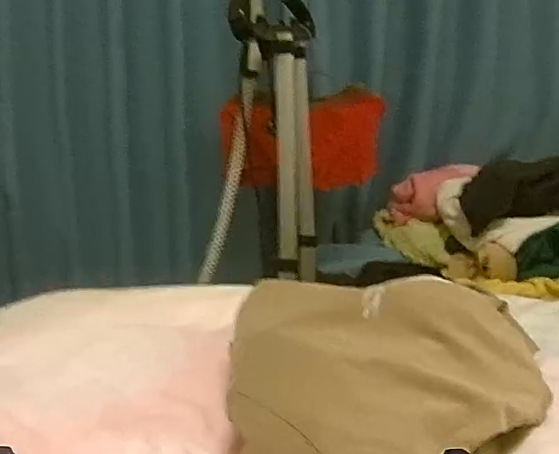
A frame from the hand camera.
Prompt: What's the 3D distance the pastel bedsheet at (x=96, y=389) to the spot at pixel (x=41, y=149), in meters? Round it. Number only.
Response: 1.4

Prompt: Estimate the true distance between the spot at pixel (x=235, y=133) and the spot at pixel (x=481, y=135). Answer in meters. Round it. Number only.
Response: 0.7

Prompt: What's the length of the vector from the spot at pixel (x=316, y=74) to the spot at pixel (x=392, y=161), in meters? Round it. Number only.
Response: 0.3

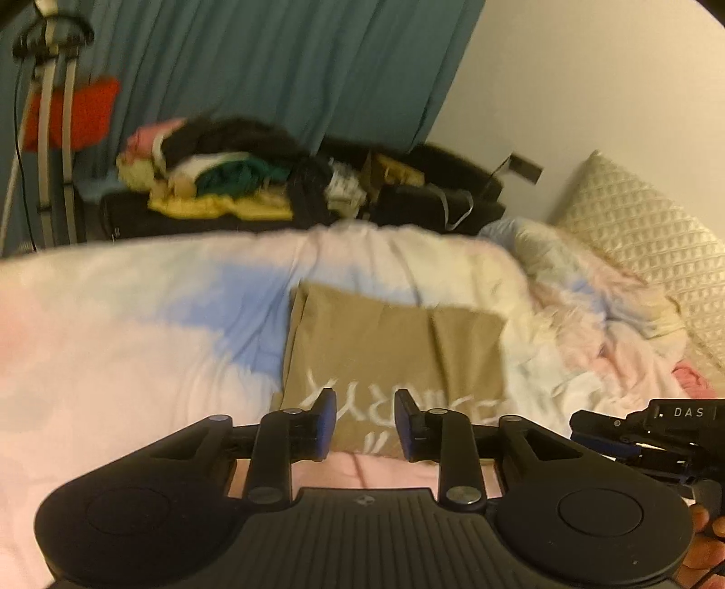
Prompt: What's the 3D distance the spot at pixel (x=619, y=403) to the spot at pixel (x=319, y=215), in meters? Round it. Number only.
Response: 1.0

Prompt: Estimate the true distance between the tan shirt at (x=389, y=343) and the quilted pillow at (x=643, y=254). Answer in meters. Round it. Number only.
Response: 1.1

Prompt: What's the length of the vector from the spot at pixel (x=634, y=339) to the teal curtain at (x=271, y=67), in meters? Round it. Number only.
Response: 1.5

